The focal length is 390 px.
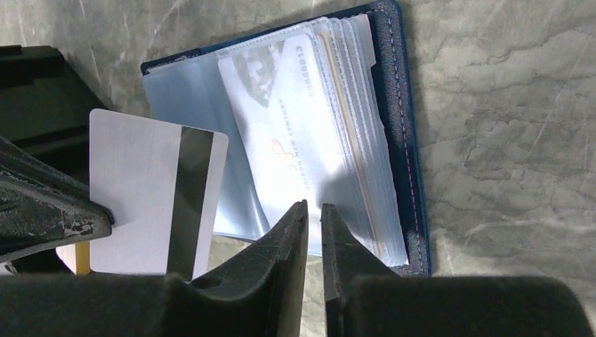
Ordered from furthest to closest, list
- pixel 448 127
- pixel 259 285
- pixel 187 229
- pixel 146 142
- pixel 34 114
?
pixel 34 114
pixel 187 229
pixel 146 142
pixel 448 127
pixel 259 285

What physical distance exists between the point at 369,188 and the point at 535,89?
0.06m

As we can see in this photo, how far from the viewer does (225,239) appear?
9.50 inches

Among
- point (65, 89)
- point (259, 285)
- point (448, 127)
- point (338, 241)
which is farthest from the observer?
point (65, 89)

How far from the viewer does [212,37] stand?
0.19m

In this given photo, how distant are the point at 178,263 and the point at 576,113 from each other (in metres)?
0.18

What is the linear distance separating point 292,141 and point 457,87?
0.210 feet

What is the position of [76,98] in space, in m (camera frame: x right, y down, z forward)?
(-0.158, -0.050, 0.287)

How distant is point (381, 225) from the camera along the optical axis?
14.2 centimetres

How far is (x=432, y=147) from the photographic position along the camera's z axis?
131 mm

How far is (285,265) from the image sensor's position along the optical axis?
0.09 meters

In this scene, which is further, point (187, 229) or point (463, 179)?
point (187, 229)

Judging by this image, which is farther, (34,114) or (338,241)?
(34,114)

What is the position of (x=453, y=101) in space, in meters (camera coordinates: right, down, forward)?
(0.050, -0.022, 0.121)

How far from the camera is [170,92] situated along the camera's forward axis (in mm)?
201

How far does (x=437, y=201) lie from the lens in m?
0.14

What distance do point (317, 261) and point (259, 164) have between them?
0.190 ft

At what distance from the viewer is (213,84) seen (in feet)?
0.58

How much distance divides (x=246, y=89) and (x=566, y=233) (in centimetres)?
12.3

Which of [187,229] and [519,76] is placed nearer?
[519,76]

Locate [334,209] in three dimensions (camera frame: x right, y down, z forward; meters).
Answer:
(0.013, 0.014, 0.134)

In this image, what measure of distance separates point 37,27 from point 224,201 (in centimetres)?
24.5

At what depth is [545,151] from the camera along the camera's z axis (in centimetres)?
10.7
